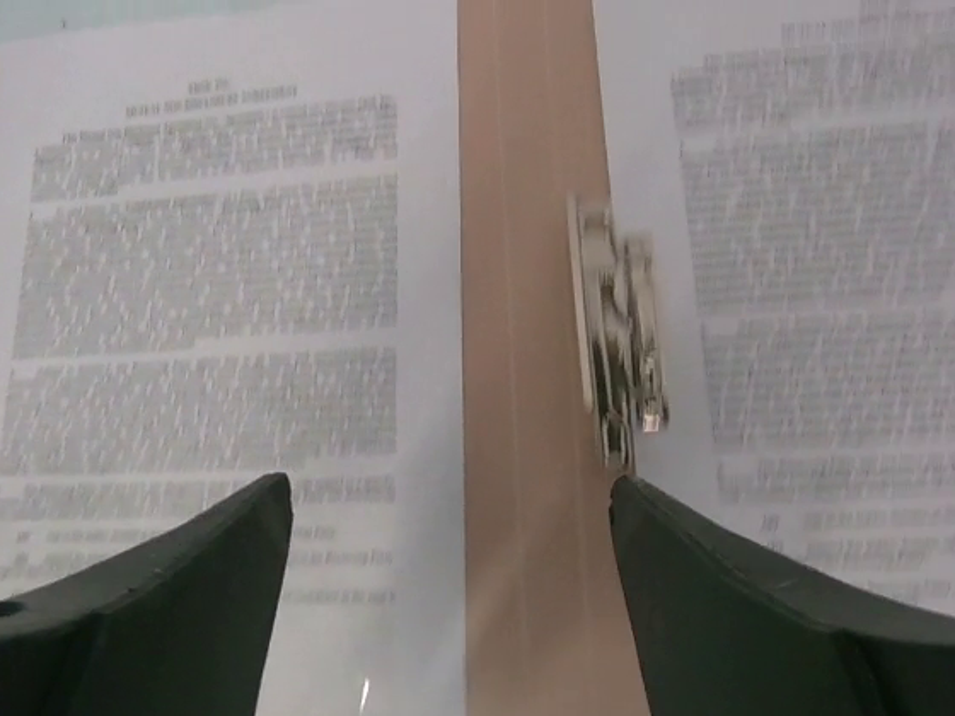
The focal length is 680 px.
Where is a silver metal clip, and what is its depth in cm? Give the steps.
Location: (611, 268)
Opposite edges: (606, 205), (632, 466)
Size in pixels = √((632 − 606)² + (466 − 205)²) = 262 px
Physical size ≈ 9.6 cm
Distance = focal length × physical size ÷ size in pixels = 680 × 9.6 ÷ 262 = 24.9 cm
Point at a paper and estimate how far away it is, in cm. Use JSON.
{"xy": [214, 306], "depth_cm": 26.1}
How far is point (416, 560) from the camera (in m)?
0.229
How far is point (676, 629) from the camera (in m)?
0.109
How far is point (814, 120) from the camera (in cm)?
24.6
